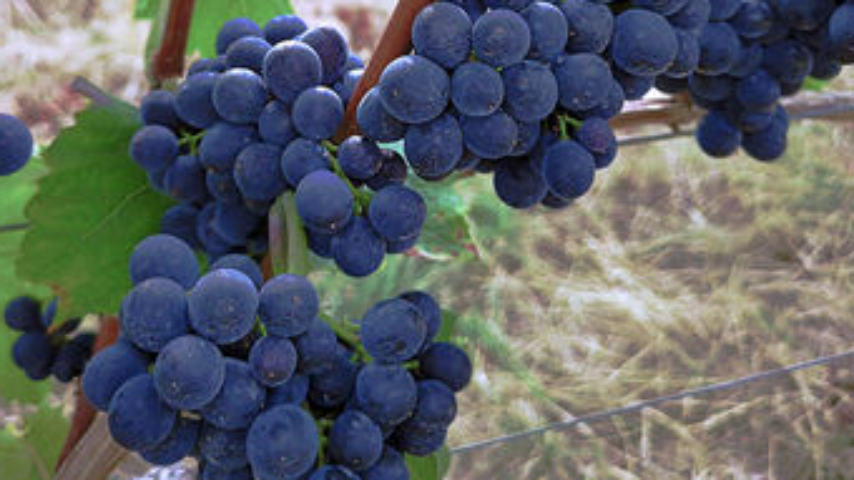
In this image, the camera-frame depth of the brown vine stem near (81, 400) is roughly 41.4 centimetres.
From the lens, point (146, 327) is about 28.9 centimetres away.
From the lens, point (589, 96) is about 30.4 centimetres away.
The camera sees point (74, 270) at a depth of 37.2 centimetres.
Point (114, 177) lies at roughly 37.1 centimetres from the camera.
